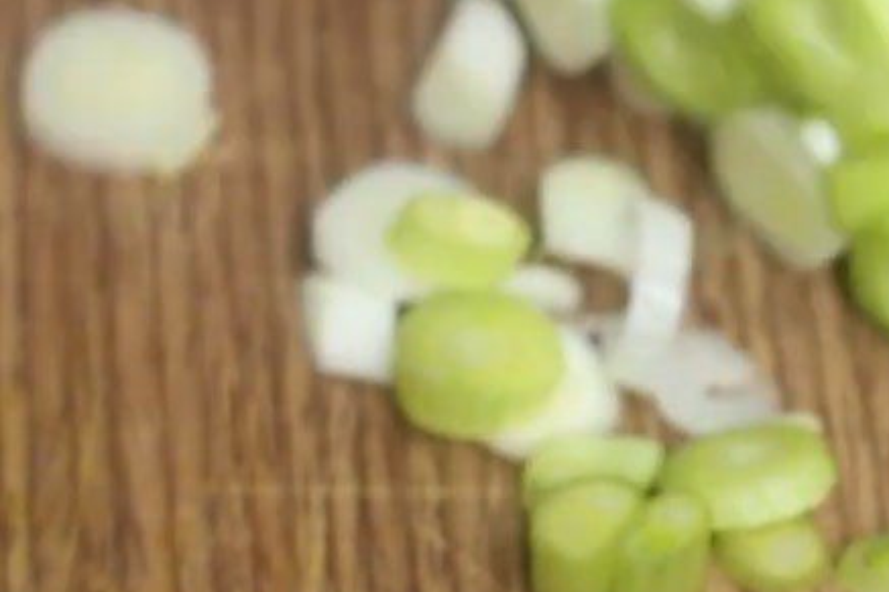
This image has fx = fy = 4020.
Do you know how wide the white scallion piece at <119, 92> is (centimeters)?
1.3
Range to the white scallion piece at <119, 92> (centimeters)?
31.7
